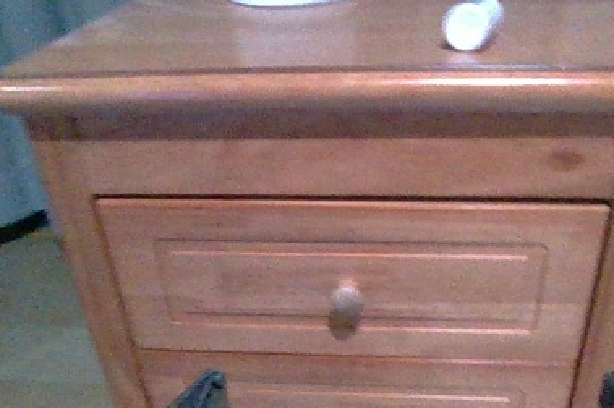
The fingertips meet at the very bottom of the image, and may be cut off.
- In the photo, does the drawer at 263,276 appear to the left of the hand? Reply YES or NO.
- YES.
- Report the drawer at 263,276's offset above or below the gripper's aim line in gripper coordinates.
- Down by 20cm.
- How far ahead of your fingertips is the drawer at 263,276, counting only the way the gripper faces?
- 36cm.
